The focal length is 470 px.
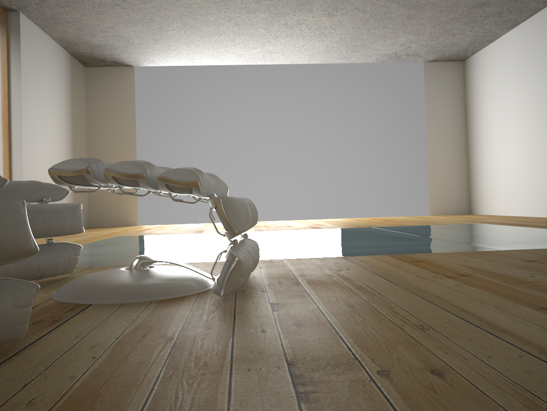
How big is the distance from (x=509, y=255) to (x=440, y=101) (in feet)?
19.3

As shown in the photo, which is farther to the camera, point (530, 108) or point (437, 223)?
point (530, 108)

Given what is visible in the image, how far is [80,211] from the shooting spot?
1929 mm

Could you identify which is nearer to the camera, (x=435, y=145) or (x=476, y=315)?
(x=476, y=315)

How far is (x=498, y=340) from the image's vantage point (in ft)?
2.95

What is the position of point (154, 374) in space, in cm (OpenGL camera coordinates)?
(-20, -30, -78)

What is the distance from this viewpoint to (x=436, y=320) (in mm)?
1064

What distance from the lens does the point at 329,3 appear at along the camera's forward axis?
5.21m

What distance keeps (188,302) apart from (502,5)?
5.55 meters

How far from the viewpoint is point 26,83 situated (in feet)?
17.2

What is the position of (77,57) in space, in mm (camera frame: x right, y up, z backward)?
(-2803, 1912, -6780)

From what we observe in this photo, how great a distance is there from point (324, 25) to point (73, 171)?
5055 mm

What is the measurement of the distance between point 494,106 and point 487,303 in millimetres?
6246

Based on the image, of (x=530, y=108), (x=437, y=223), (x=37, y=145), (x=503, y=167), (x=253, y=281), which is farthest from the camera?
(x=503, y=167)

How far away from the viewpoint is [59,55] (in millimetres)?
6222

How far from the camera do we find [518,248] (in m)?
2.46

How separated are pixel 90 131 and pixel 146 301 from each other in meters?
6.45

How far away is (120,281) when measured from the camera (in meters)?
1.46

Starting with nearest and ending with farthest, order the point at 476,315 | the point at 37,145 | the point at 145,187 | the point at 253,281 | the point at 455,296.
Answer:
the point at 476,315 < the point at 455,296 < the point at 145,187 < the point at 253,281 < the point at 37,145

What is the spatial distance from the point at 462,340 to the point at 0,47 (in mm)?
5539

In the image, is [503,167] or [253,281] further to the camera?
[503,167]

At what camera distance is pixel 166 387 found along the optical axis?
72 cm

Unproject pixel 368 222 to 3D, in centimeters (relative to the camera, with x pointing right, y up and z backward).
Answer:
(118, -39, -589)
